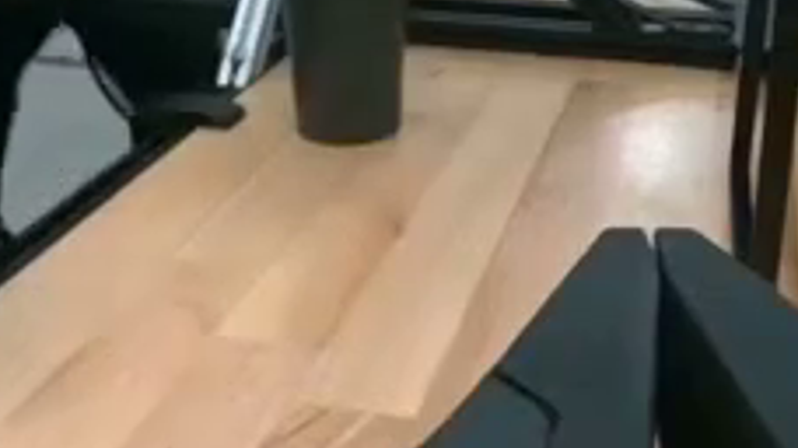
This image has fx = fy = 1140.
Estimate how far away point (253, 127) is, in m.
0.65
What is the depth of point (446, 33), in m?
0.81
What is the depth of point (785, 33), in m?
0.38
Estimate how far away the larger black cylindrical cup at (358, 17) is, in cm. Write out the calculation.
True span ≈ 6.3 cm
Opposite edges: (285, 17), (404, 17)
Apparent span = 404 - 285 = 119 px
Distance from the camera = focal length × true span / apparent span = 1140 × 6.3 / 119 = 60.4 cm
